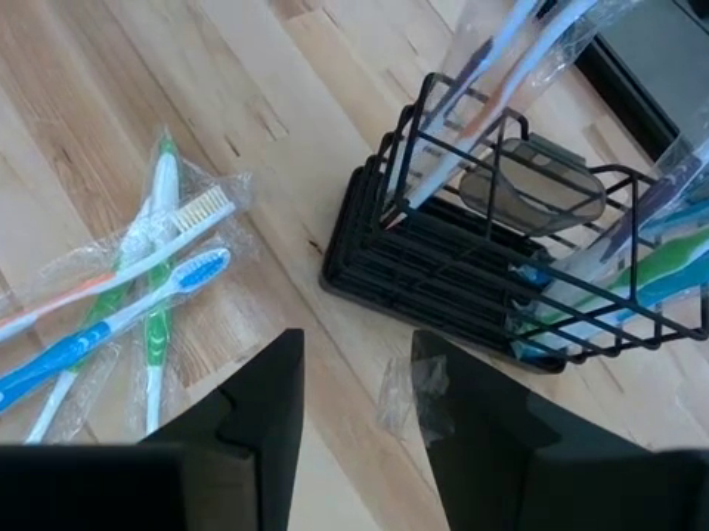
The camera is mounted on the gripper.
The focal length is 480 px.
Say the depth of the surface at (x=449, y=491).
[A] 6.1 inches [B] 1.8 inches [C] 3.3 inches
[C]
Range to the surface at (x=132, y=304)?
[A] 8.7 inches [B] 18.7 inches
[A]
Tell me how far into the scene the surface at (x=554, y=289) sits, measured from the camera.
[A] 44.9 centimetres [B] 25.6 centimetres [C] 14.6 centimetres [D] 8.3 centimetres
[B]
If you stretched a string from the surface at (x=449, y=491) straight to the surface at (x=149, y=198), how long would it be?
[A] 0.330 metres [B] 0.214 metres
[B]
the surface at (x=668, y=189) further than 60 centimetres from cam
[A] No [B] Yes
[A]
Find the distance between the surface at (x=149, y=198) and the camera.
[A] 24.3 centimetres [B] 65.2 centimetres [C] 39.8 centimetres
[A]
